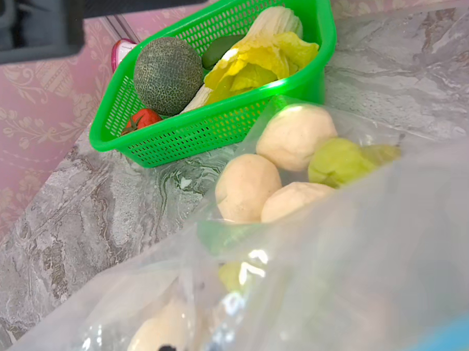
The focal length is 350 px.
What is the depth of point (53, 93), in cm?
81.9
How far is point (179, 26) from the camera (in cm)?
63.3
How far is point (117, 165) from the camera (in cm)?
64.6
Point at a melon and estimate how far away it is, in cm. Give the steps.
Pixel: (169, 63)
Endpoints: (144, 106), (188, 44)
Apparent size = sqrt((188 - 144)**2 + (106 - 44)**2) = 76 px
True size ~ 11.6 cm
Depth = focal length * true size / apparent size = 350 * 11.6 / 76 = 53.4 cm
